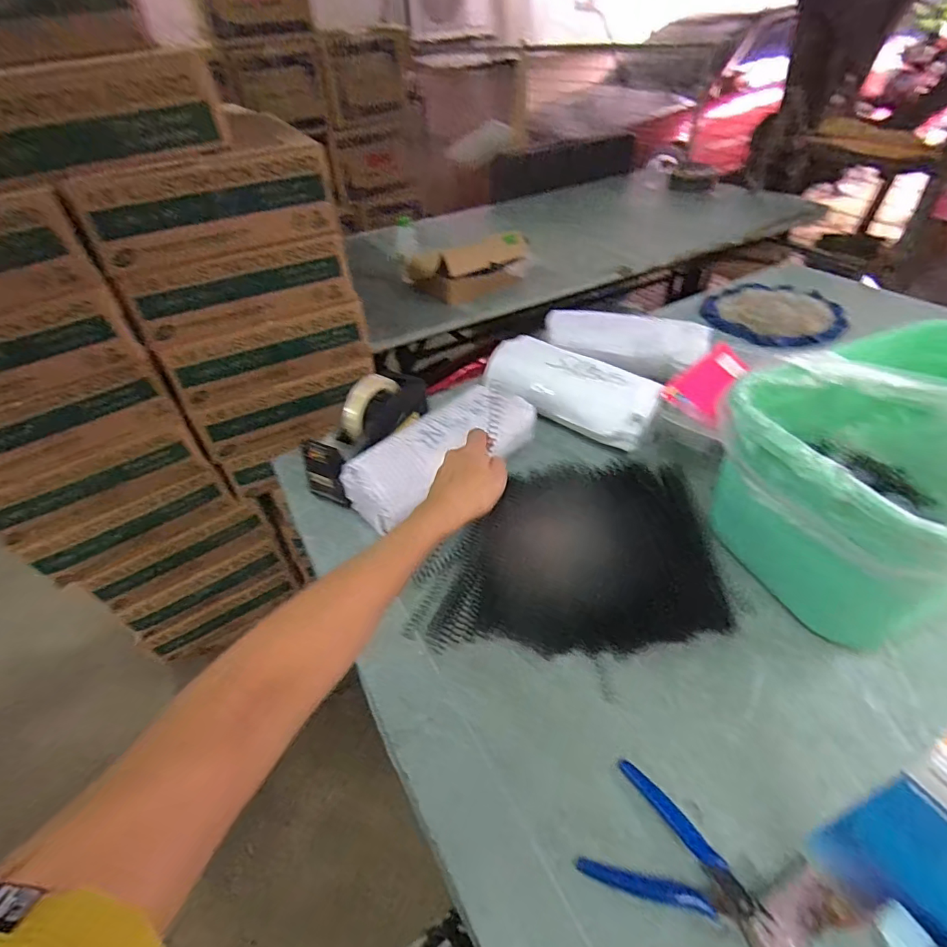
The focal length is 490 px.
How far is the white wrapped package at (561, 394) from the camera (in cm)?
73.6
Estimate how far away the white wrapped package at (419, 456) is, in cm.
64.9
